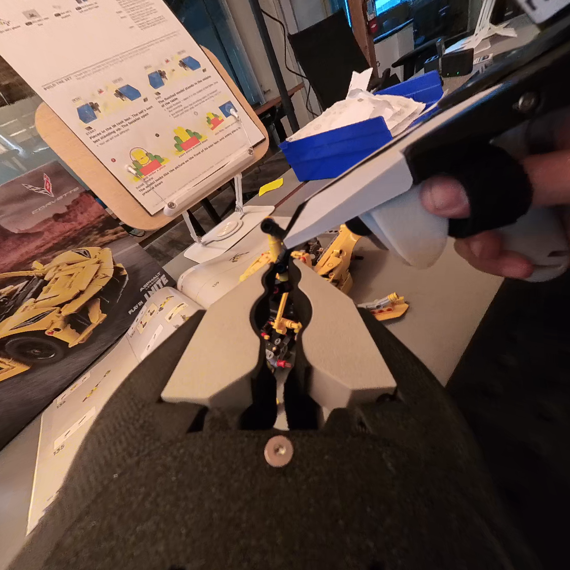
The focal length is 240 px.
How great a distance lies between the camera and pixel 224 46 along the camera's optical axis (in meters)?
3.620

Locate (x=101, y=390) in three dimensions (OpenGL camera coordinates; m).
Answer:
(-0.263, -0.150, -0.342)

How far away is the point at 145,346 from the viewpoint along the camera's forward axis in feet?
1.155

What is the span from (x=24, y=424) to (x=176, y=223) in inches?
148.65

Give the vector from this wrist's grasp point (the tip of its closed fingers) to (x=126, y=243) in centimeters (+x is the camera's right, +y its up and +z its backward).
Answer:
(-28.4, 6.0, -27.5)

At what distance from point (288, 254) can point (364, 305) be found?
0.441ft

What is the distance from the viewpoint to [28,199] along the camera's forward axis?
34.0 centimetres

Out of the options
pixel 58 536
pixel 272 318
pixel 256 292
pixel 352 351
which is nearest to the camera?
pixel 58 536

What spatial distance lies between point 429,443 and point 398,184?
0.090 metres

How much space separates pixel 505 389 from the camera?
0.472ft

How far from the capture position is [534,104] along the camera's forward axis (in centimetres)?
7.8

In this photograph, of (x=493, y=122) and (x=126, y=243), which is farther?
(x=126, y=243)

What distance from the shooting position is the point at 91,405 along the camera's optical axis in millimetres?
326

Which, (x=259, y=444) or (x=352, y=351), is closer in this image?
(x=259, y=444)

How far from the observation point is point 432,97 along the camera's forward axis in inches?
19.48

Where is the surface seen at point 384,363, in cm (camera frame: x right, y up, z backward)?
(3.0, -2.4, -7.3)

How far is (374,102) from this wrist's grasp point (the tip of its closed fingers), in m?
0.495

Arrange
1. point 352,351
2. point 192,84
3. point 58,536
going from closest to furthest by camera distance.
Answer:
point 58,536
point 352,351
point 192,84

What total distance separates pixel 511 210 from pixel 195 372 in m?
0.132

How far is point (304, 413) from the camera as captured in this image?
0.647 ft

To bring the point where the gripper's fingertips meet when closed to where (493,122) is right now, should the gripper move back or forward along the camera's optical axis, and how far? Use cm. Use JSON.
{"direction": "back", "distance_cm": 7.1}

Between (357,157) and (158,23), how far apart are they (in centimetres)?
43.4

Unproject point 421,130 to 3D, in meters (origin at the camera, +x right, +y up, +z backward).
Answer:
(0.060, 0.068, -0.106)

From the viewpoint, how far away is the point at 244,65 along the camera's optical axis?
3747mm

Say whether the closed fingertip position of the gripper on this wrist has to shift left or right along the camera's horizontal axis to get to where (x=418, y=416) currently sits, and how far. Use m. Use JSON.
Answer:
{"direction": "right", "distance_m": 0.033}

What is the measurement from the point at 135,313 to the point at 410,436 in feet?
1.637

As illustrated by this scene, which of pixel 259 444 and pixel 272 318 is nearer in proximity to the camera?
pixel 259 444
